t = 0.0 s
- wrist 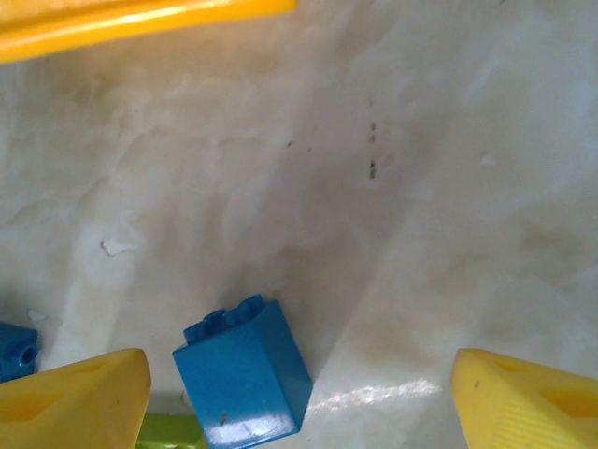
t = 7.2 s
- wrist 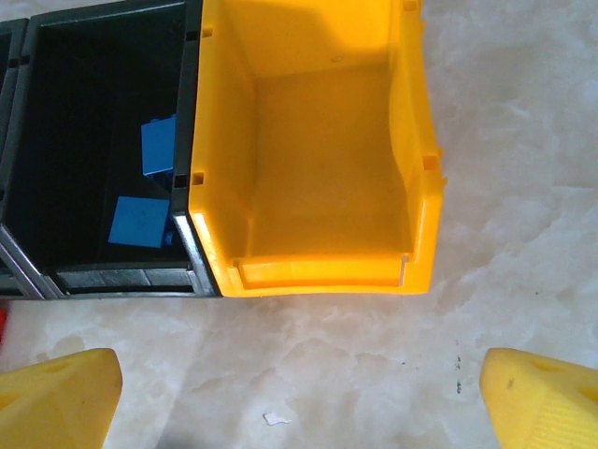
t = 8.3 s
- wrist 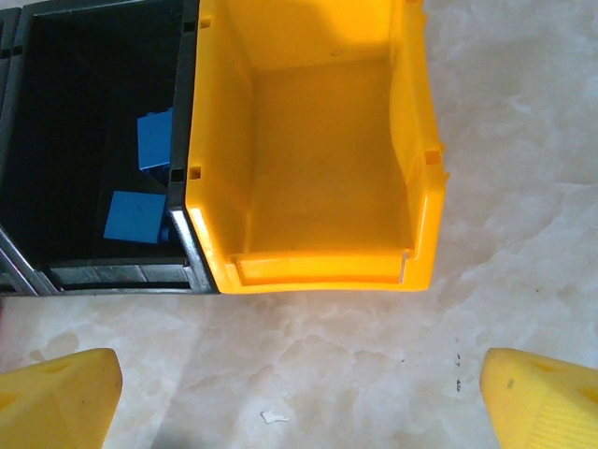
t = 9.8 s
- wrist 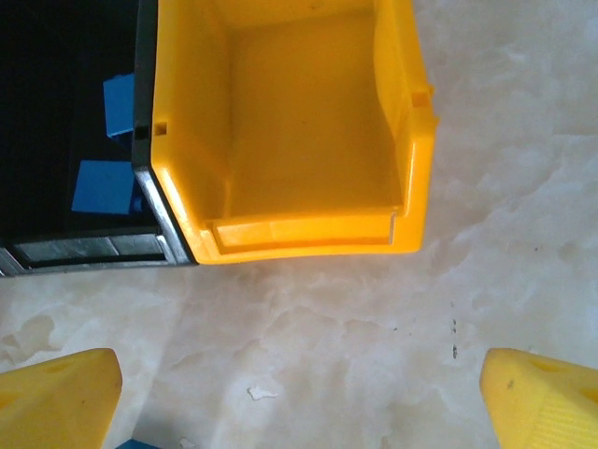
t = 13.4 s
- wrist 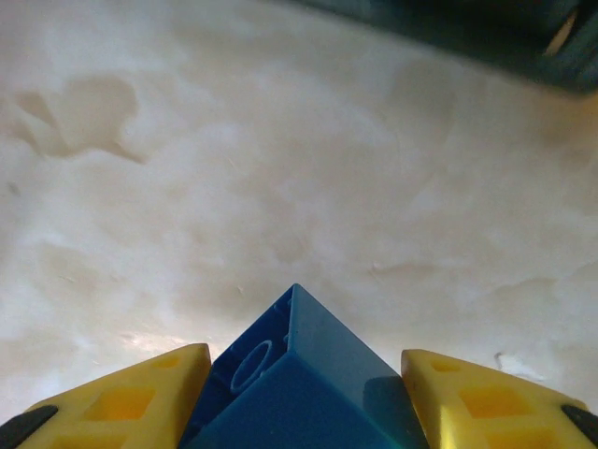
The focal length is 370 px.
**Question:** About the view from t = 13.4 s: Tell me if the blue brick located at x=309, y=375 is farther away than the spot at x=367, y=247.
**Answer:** No

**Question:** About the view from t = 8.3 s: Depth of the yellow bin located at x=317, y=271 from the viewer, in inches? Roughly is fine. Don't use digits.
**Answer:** Eight inches

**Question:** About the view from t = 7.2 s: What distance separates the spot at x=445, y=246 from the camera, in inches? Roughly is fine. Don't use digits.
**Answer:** Nine inches

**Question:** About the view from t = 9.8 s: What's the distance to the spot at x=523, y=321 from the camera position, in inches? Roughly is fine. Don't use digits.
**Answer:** Eight inches

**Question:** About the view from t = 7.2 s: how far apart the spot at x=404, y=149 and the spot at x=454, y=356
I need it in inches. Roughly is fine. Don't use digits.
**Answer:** Five inches

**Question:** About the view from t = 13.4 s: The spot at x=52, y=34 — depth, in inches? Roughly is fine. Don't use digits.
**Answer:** Four inches

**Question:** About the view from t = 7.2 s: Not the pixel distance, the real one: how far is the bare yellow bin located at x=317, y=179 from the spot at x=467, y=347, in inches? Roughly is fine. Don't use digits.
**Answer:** Six inches

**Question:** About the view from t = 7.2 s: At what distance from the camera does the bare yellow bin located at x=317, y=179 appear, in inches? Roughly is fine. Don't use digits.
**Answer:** Ten inches

